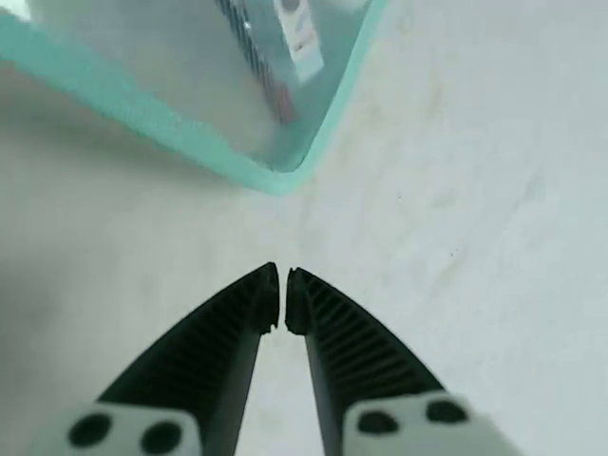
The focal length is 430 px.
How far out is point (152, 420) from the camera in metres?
0.07

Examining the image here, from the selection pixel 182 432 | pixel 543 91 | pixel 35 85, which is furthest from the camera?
pixel 543 91

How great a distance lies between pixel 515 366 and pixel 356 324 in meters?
0.17

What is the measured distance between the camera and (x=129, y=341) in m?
0.18

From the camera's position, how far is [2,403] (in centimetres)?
16.2

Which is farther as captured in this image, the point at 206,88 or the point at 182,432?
the point at 206,88

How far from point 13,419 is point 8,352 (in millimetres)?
26

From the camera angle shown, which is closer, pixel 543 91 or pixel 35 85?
pixel 35 85

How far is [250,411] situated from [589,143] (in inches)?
9.07

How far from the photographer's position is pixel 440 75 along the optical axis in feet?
0.70

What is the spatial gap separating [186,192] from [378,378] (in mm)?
123

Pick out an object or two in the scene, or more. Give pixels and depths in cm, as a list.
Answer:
- pen [257, 56]: 19.1 cm

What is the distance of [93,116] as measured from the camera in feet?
0.56

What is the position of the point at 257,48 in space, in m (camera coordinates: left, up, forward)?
(0.025, 0.080, 0.191)

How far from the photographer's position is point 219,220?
0.612 feet

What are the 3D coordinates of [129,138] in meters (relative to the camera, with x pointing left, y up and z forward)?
(0.075, 0.037, 0.176)

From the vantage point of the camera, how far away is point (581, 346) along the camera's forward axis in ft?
0.80

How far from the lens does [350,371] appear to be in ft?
0.30
